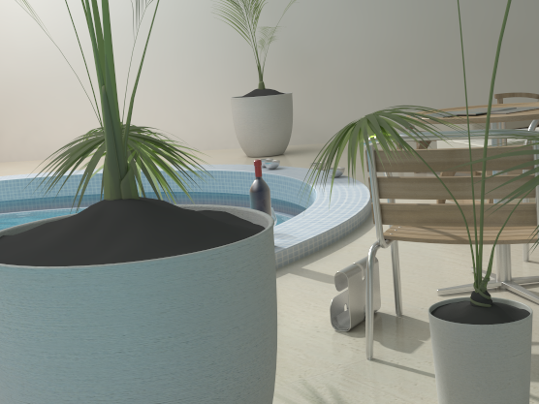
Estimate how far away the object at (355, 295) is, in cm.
319.4
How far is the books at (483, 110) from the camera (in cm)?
332.0
